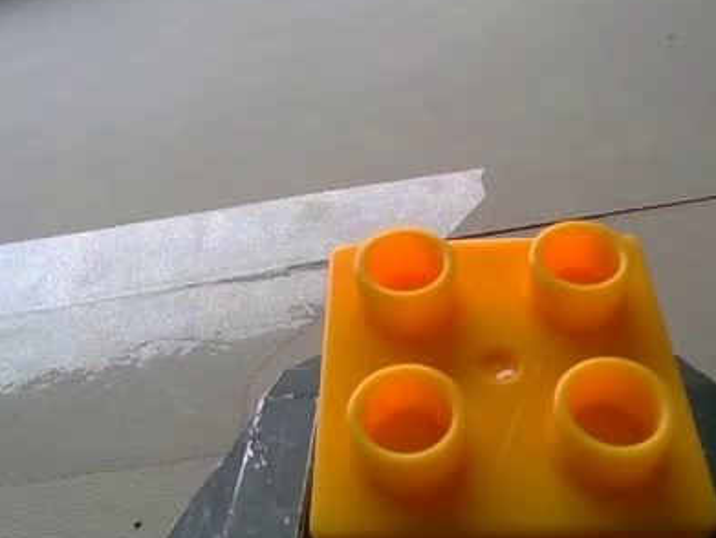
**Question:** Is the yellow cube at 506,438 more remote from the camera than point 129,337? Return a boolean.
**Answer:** False

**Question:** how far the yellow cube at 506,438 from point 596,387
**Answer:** 0.9 centimeters or so.

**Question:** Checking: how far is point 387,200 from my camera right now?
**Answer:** Its depth is about 14.1 centimeters.

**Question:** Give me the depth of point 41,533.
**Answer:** It's 10.2 centimeters away.

